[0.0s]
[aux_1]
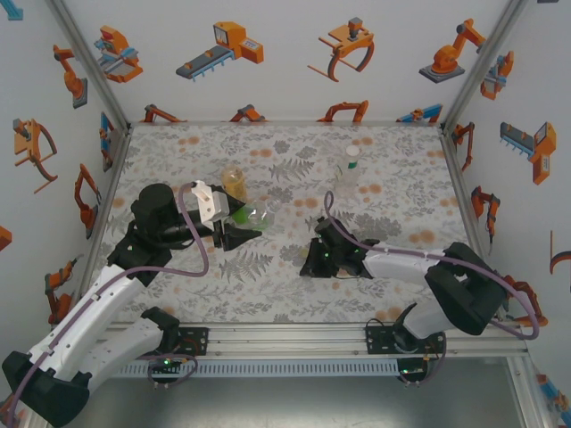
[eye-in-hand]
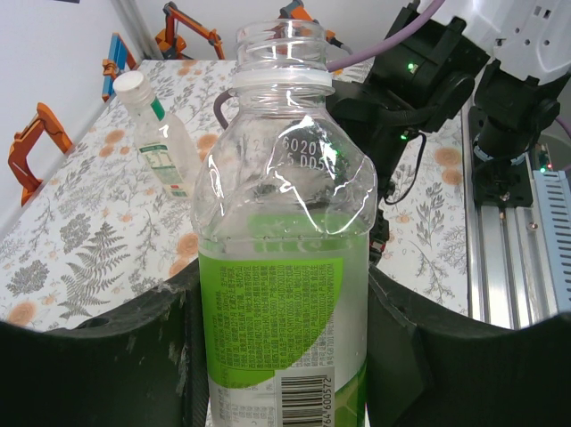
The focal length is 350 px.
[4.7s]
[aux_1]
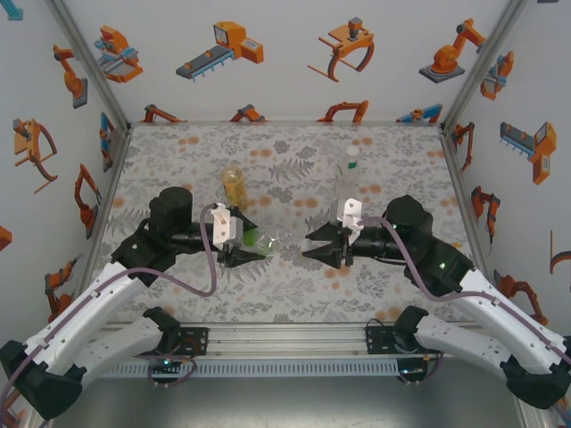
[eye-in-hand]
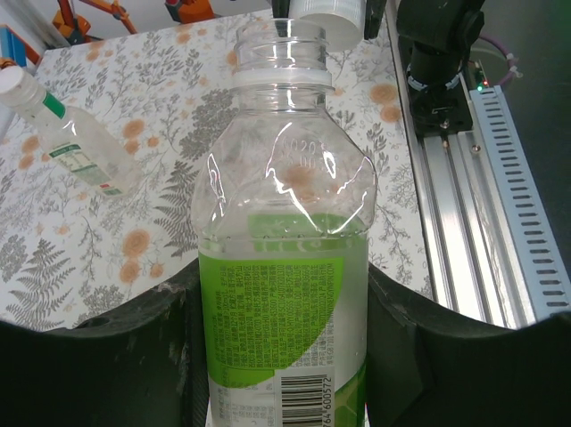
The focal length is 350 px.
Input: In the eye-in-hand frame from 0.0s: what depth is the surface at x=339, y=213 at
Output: About 95 mm.
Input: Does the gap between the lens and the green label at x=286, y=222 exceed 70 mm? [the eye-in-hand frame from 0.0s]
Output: Yes.
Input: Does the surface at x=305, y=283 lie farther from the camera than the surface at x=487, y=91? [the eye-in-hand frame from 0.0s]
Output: No.
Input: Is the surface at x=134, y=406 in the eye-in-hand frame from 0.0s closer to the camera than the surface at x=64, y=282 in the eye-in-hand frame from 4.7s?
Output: Yes.
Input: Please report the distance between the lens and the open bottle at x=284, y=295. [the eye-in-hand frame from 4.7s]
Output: About 93 mm.
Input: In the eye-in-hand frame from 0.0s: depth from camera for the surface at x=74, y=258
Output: About 527 mm.
